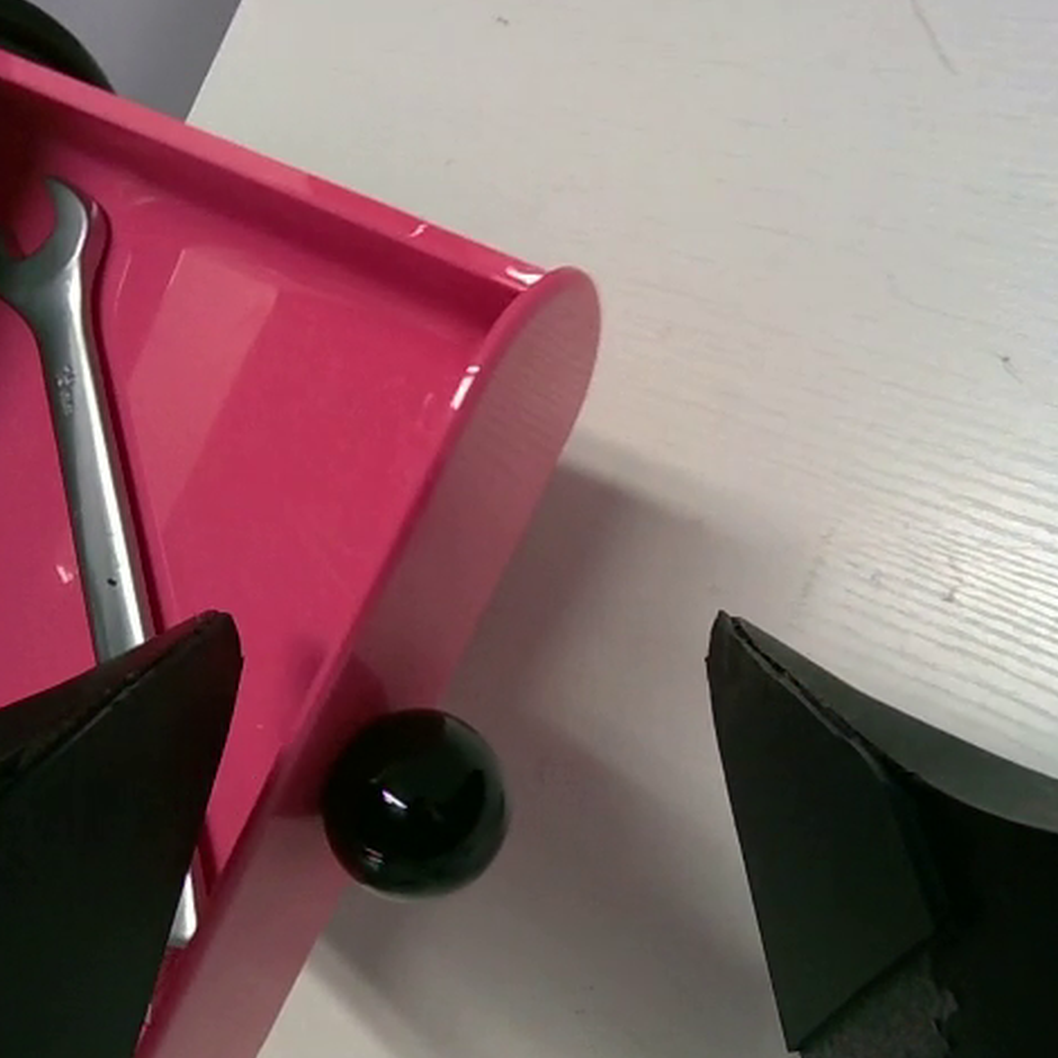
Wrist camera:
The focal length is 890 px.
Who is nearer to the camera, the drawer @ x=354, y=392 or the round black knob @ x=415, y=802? The round black knob
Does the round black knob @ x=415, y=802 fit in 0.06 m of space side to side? Yep
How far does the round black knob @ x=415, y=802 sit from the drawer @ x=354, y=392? Approx. 3.1 in
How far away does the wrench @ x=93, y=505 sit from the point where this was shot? Approx. 7.3 in
